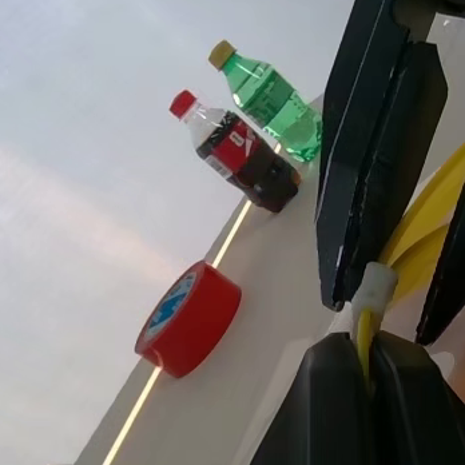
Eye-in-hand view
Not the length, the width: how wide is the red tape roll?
10.3 cm.

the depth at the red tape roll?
48.1 cm.

